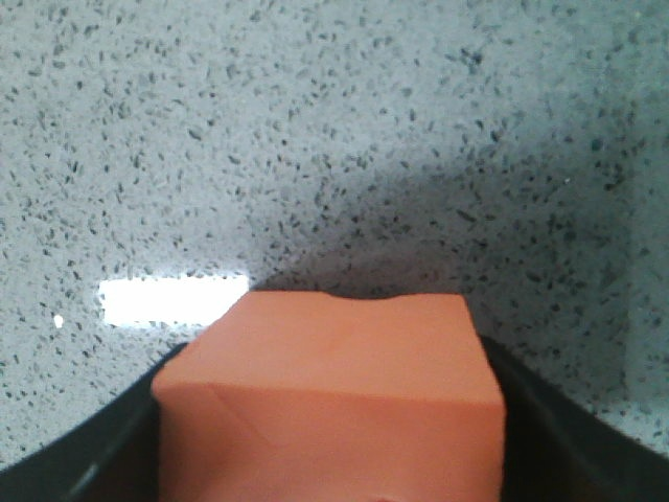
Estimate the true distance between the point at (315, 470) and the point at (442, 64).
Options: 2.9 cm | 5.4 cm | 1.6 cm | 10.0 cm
10.0 cm
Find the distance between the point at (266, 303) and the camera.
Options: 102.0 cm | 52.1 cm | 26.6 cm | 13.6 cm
13.6 cm
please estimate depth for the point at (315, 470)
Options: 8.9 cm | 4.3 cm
8.9 cm
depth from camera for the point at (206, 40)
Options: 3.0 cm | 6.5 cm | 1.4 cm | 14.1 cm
14.1 cm
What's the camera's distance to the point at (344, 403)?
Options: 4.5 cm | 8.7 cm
8.7 cm
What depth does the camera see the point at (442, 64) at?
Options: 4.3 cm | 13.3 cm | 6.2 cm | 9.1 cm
13.3 cm
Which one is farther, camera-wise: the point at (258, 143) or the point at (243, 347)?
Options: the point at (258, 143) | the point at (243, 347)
the point at (258, 143)
